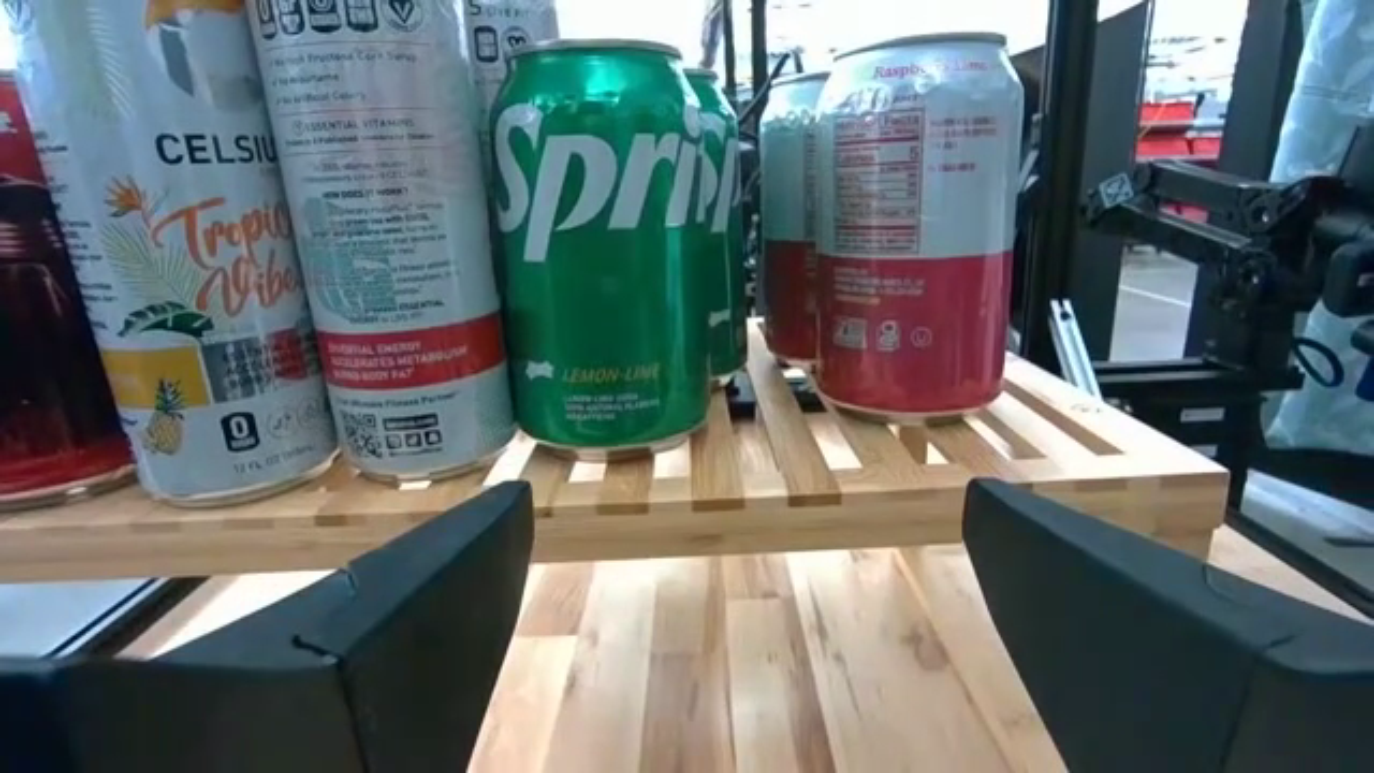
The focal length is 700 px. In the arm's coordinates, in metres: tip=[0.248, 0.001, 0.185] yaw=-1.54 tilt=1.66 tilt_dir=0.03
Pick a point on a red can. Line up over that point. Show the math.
Red can: at (65, 447)
Where the gripper would land: below the image
Error right in the image: about -0.200 m
Error up in the image: about 0.093 m
Image right, in the arm's axes = (cos(yaw), sin(yaw)) = (cos(-1.54), sin(-1.54)) = (0.031, -1.000)
Image up, in the arm's axes = (-sin(yaw), cos(yaw)) = (1.000, 0.031)
Move = error right * image right + error up * image up = -0.200 * (0.031, -1.000) + 0.093 * (1.000, 0.031) = (0.087, 0.203) m
Target = tip + move = (0.248, 0.001) + (0.087, 0.203) = (0.335, 0.204) m
Length of the move = sqrt(0.087^2 + 0.203^2) = 0.221 m
Lined up before moving (within 0.02 m)? 0.221 >= 0.02, so no
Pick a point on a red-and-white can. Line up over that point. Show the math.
Red-and-white can: at (788, 117)
Where the gripper would land: below the image
Error right in the image: about 0.033 m
Error up in the image: about 0.205 m
Image right, in the arm's axes = (cos(yaw), sin(yaw)) = (cos(-1.54), sin(-1.54)) = (0.031, -1.000)
Image up, in the arm's axes = (-sin(yaw), cos(yaw)) = (1.000, 0.031)
Move = error right * image right + error up * image up = 0.033 * (0.031, -1.000) + 0.205 * (1.000, 0.031) = (0.206, -0.027) m
Target = tip + move = (0.248, 0.001) + (0.206, -0.027) = (0.454, -0.026) m
Length of the move = sqrt(0.206^2 + (-0.027)^2) = 0.208 m
Lined up before moving (within 0.02 m)? 0.208 >= 0.02, so no
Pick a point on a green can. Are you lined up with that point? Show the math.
Green can: at (597, 108)
Where the gripper would land: below the image
Error right in the image: about -0.032 m
Error up in the image: about 0.100 m
Image right, in the arm's axes = (cos(yaw), sin(yaw)) = (cos(-1.54), sin(-1.54)) = (0.031, -1.000)
Image up, in the arm's axes = (-sin(yaw), cos(yaw)) = (1.000, 0.031)
Move = error right * image right + error up * image up = -0.032 * (0.031, -1.000) + 0.100 * (1.000, 0.031) = (0.099, 0.035) m
Target = tip + move = (0.248, 0.001) + (0.099, 0.035) = (0.347, 0.036) m
Length of the move = sqrt(0.099^2 + 0.035^2) = 0.105 m
Lined up (within 0.02 m)? 0.105 >= 0.02, so no
